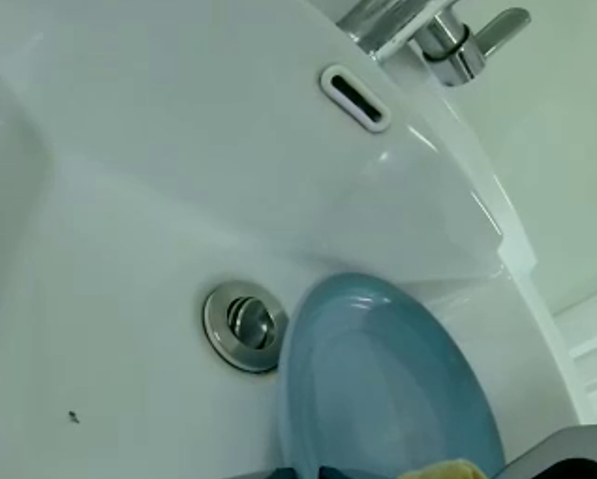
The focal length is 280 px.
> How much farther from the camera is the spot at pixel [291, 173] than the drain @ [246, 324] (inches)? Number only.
1.1
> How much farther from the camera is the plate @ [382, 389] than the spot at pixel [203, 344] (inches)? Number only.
1.4
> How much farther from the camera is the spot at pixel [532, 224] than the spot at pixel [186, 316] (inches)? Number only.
15.9
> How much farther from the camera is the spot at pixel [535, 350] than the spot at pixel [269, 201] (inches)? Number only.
1.9
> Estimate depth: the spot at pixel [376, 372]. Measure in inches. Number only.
7.1
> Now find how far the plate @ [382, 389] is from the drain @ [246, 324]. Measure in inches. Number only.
4.2
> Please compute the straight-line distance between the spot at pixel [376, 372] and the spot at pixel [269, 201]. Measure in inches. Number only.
5.5
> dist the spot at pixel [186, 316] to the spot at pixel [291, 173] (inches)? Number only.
4.3
